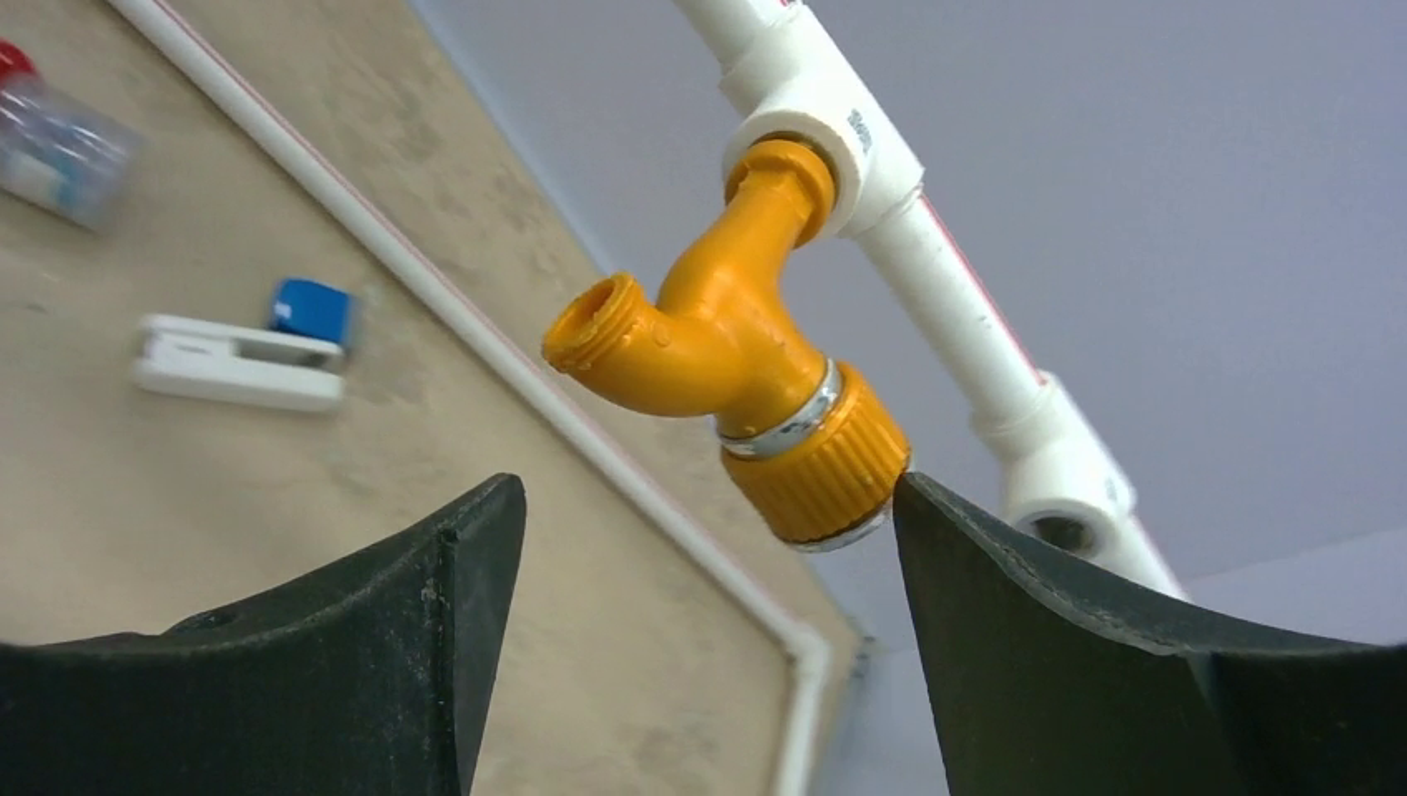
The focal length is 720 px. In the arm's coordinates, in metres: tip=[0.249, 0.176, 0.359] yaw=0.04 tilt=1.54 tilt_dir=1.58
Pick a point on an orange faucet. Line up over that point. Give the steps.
Orange faucet: at (696, 355)
Going straight down, the gripper lands at: (202, 741)
Offset right in the image: about -0.023 m, after correcting for the viewing angle (in raw pixels, the point is right of the landing spot)
Offset up in the image: about 0.008 m
Image right, in the arm's axes = (cos(yaw), sin(yaw)) = (cos(0.04), sin(0.04)) = (0.999, 0.040)
Image up, in the arm's axes = (-sin(yaw), cos(yaw)) = (-0.040, 0.999)
Move = offset right * image right + offset up * image up = -0.023 * (0.999, 0.040) + 0.008 * (-0.040, 0.999) = (-0.023, 0.007) m
New position = tip + move = (0.249, 0.176) + (-0.023, 0.007) = (0.226, 0.183) m
Distance to move = sqrt((-0.023)^2 + 0.007^2) = 0.024 m
Lined up before moving (within 0.02 m)? 0.024 >= 0.02, so no
